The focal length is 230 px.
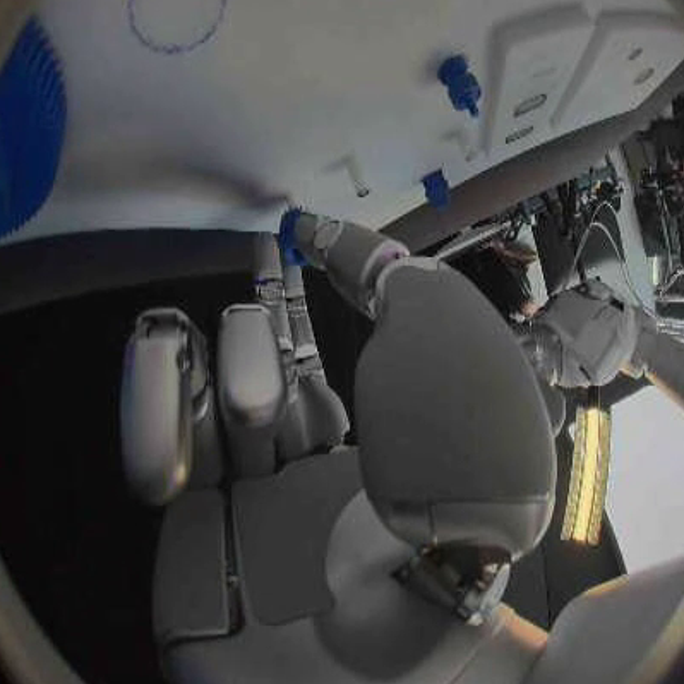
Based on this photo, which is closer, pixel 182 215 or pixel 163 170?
pixel 163 170

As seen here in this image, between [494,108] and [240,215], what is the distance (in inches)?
6.24

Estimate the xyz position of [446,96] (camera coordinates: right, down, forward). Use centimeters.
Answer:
(5.3, -9.8, 8.2)

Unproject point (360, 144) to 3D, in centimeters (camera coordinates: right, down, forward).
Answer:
(1.0, -8.4, 10.5)

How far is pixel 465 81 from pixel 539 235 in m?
1.458

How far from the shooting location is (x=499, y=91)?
0.239 ft

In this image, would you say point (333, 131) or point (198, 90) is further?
point (333, 131)

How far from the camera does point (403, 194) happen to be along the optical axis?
190mm

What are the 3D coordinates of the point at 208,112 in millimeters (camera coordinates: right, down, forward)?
(-45, -59, 53)

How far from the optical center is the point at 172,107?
4.4 cm

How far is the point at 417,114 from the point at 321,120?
0.174 feet

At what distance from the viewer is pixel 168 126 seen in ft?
0.161

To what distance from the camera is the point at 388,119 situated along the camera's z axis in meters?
0.091

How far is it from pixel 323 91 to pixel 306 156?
35 mm

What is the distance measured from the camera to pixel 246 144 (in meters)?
0.075

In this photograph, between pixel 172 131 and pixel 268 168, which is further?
pixel 268 168

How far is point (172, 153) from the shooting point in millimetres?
59

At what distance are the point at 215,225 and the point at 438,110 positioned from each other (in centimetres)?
13.6

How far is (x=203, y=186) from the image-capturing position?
0.084 meters

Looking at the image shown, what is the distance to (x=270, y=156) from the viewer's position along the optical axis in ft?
0.291

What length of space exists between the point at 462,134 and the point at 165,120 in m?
0.166
